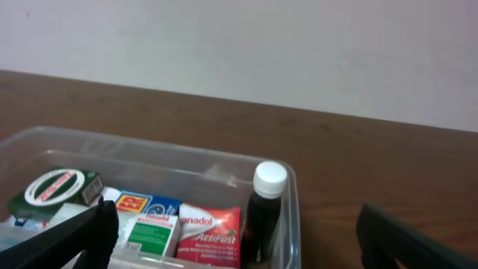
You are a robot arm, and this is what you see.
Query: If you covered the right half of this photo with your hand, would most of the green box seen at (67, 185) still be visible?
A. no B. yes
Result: B
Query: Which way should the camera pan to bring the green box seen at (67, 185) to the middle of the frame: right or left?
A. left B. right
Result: A
